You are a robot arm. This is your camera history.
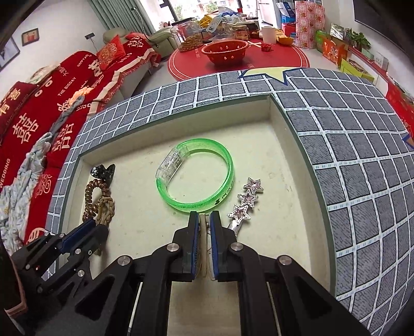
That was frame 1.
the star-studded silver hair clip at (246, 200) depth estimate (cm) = 12.6
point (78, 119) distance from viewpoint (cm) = 72.3
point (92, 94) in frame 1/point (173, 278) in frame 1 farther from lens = point (92, 94) in frame 1
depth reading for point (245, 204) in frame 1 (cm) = 12.6
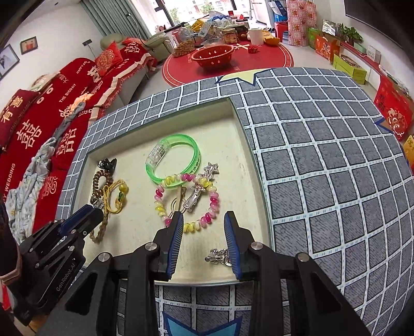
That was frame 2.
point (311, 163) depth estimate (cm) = 15.3
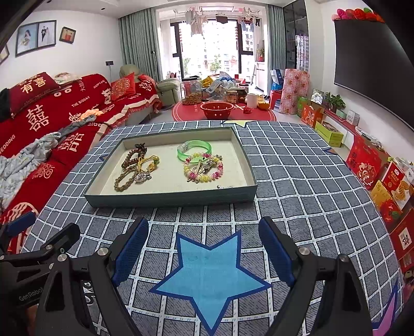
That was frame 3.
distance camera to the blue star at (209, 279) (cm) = 15.4
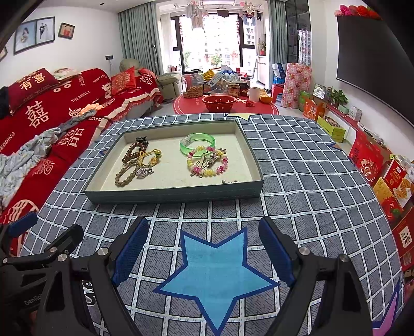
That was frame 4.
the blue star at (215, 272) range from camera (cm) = 15.5
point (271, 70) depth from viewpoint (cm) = 249.7
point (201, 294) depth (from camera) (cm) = 13.5
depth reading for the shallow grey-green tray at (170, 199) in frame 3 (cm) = 22.5
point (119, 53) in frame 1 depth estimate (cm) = 123.3
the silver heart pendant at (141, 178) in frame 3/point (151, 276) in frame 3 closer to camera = point (151, 276) in frame 3
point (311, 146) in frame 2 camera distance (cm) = 16.2
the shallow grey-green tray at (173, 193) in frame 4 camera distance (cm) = 21.4
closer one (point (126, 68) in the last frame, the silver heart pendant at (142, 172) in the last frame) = silver heart pendant at (142, 172) in the last frame
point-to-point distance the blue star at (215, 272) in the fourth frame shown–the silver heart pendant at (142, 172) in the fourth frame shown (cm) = 21.1
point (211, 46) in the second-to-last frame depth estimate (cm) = 335.5
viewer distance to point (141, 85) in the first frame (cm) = 161.9
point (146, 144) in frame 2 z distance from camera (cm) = 24.7
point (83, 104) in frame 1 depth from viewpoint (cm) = 79.4
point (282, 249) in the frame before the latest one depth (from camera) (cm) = 7.1
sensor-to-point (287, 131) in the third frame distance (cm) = 42.9
